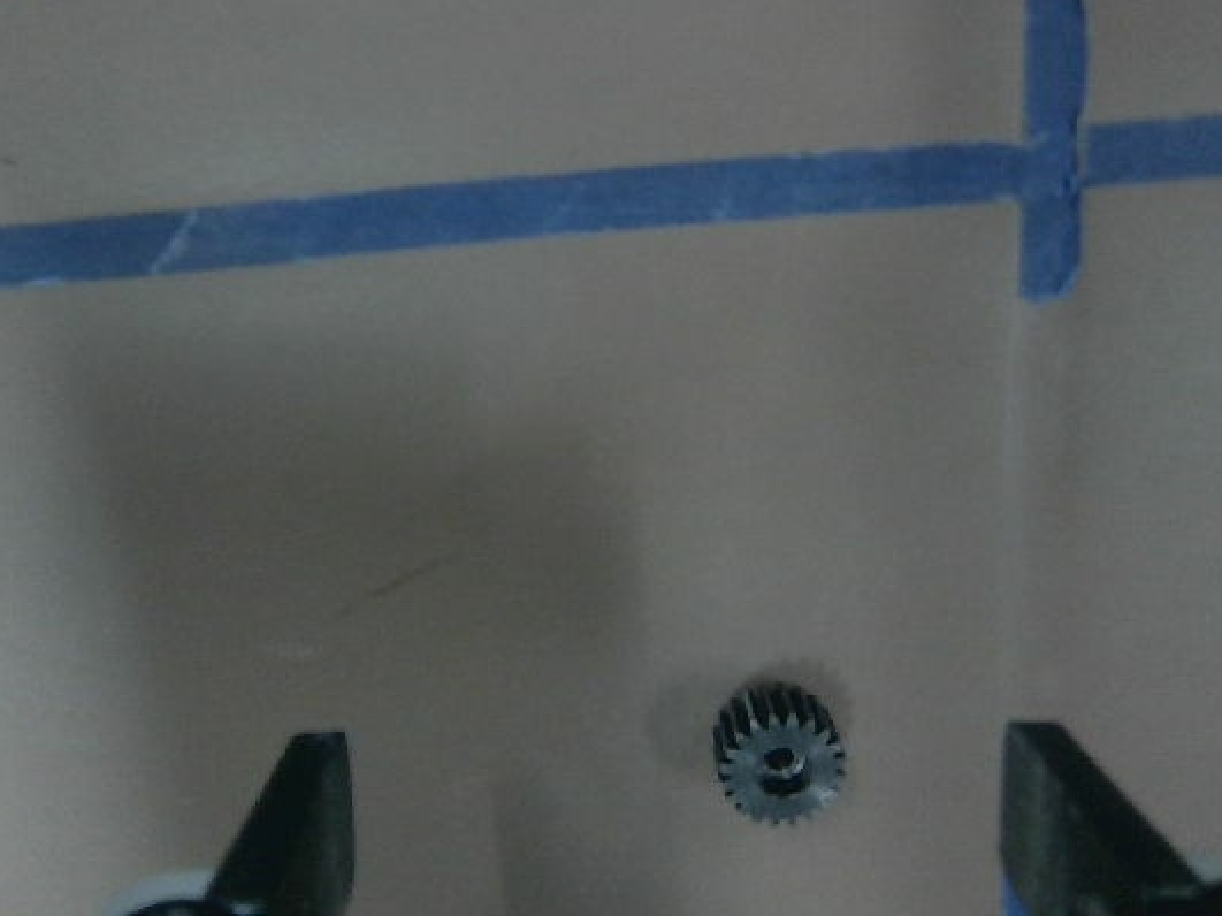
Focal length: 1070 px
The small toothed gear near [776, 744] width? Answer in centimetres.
2.1 centimetres.

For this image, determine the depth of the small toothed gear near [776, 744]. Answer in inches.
7.2 inches.

